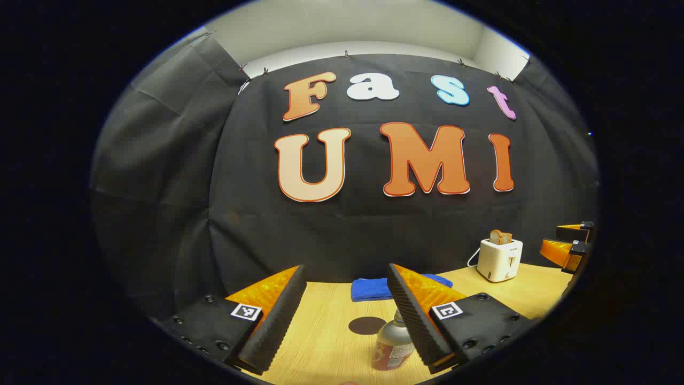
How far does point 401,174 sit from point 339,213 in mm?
248

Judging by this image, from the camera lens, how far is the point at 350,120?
0.57 m

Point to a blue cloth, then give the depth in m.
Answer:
(371, 289), 0.432 m

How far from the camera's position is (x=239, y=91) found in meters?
0.71

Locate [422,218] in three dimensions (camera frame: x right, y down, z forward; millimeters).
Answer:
(270, 90, 521)

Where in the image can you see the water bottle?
[394, 342]

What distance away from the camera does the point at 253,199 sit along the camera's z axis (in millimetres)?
588

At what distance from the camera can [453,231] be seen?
1.705ft

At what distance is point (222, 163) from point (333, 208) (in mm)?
532

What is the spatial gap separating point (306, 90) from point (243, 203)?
2.017ft

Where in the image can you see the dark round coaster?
[366,325]

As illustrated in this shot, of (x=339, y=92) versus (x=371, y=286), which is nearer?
(x=371, y=286)

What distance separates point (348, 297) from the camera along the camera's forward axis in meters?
0.44

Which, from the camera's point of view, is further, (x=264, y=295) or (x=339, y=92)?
(x=339, y=92)

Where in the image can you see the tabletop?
(326, 342)

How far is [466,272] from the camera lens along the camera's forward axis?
1.537 ft

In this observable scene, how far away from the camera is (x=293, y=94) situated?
2.056 ft

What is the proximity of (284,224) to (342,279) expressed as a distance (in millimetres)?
309

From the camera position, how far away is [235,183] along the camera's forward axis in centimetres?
59.1

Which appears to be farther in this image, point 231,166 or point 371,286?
point 231,166

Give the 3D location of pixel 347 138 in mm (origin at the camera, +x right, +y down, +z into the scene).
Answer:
(19, -224, 563)
